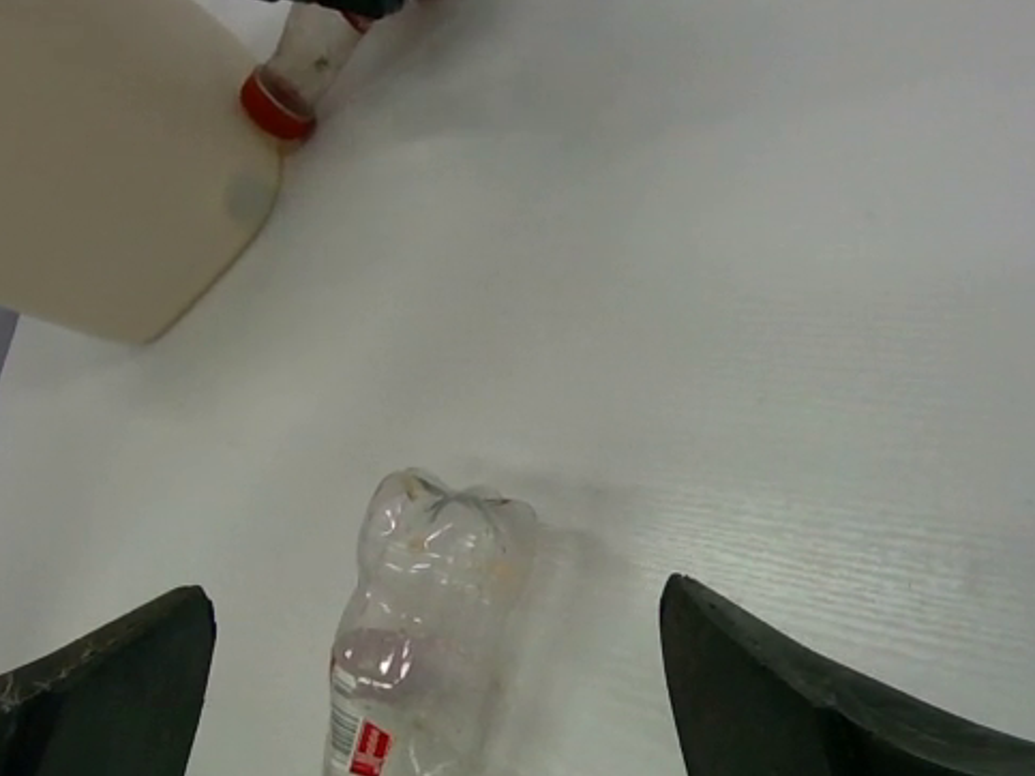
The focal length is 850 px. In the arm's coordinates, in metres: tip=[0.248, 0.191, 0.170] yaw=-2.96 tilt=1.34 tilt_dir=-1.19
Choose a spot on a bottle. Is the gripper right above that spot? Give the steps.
Bottle: at (444, 558)
Where the gripper would land: (757, 697)
Gap right in the image ≈ -0.078 m
Gap up in the image ≈ 0.047 m
Image right, in the arm's axes = (cos(yaw), sin(yaw)) = (cos(-2.96), sin(-2.96)) = (-0.984, -0.181)
Image up, in the arm's axes = (-sin(yaw), cos(yaw)) = (0.181, -0.984)
Move = gap right × image right + gap up × image up = -0.078 × (-0.984, -0.181) + 0.047 × (0.181, -0.984) = (0.085, -0.032) m
New position = tip + move = (0.248, 0.191) + (0.085, -0.032) = (0.333, 0.159) m
Length of the move = √(0.085² + (-0.032)²) = 0.091 m
Lined up (within 0.02 m)? 0.091 ≥ 0.02, so no
